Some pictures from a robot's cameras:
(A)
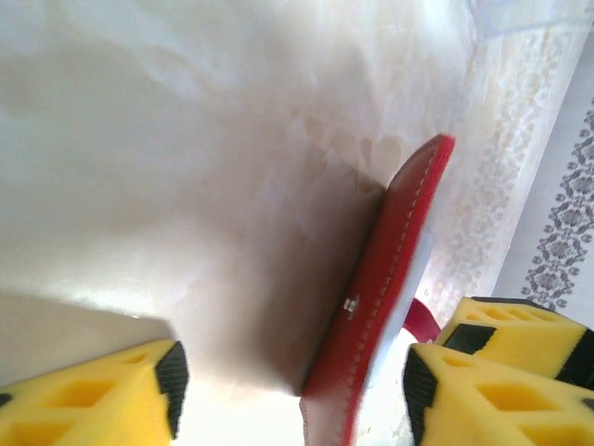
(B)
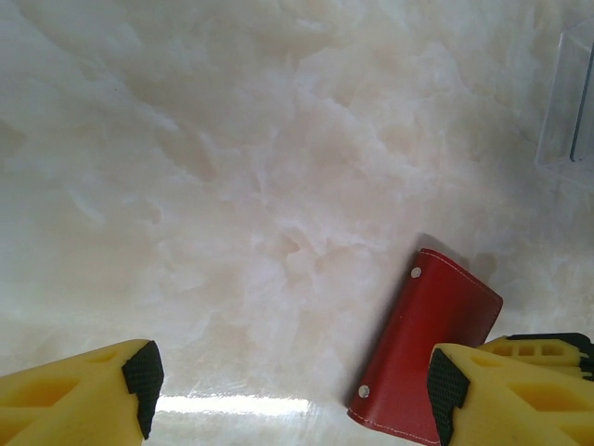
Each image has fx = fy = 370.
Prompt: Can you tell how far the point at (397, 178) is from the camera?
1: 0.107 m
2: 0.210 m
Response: 2: 0.210 m

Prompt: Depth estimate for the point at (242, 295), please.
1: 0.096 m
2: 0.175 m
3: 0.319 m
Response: 2: 0.175 m

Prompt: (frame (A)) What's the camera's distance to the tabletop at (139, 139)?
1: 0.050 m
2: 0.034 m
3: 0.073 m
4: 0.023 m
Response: 3: 0.073 m

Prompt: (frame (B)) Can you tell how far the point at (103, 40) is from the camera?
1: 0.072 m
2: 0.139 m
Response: 2: 0.139 m

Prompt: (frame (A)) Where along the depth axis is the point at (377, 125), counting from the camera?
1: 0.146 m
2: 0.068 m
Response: 1: 0.146 m

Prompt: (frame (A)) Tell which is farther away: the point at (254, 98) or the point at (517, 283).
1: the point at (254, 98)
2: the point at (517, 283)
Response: 2: the point at (517, 283)

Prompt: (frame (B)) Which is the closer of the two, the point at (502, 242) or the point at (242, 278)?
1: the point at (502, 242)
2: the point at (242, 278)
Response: 2: the point at (242, 278)

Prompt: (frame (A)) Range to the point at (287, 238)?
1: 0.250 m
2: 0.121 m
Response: 2: 0.121 m

